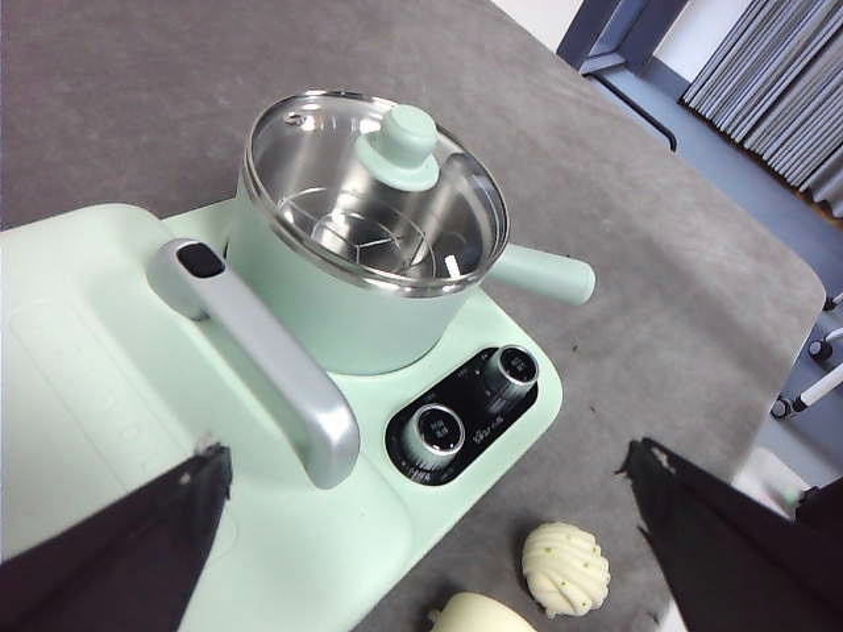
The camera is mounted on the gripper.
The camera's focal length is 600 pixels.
After going 500 millimeters forward, am I still short of the lid knob at pixel <393, 152>? Answer in JSON.
=> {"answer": false}
Q: how far are the fingertips from the pot at pixel <337, 178> (mm)? Answer in JSON.
=> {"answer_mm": 265}
Are you pointing at the lid knob at pixel <393, 152> closely enough that the miss is under 30 millimeters? Answer in JSON.
=> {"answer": false}
